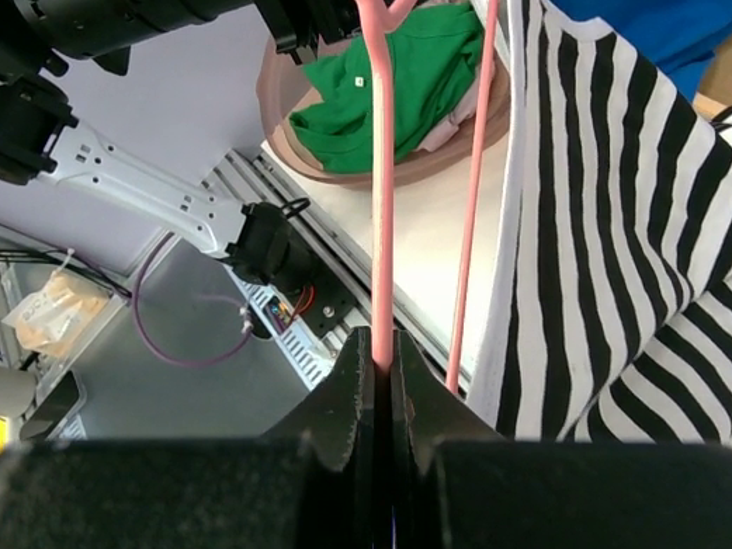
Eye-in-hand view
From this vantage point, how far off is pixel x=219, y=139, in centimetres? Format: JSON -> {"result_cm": 91.7}
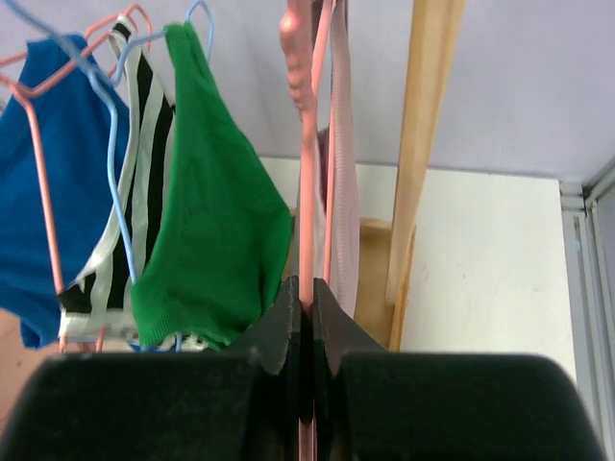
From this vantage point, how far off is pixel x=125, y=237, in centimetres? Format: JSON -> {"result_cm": 33.9}
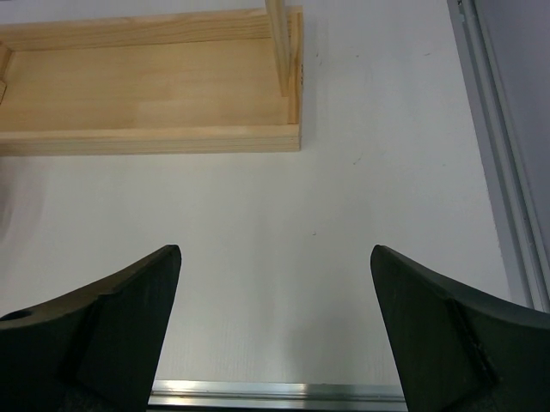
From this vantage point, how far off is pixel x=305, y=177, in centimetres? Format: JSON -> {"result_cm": 49.5}
